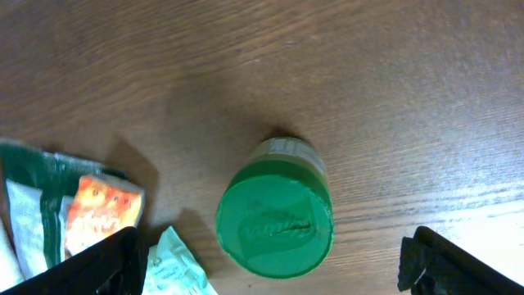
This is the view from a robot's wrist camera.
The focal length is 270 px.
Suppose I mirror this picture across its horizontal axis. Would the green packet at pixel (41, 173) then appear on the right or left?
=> left
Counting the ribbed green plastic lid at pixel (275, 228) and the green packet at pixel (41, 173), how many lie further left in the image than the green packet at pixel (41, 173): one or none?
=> none
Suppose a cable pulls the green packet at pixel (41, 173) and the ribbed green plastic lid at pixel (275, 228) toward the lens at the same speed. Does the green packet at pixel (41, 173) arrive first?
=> no
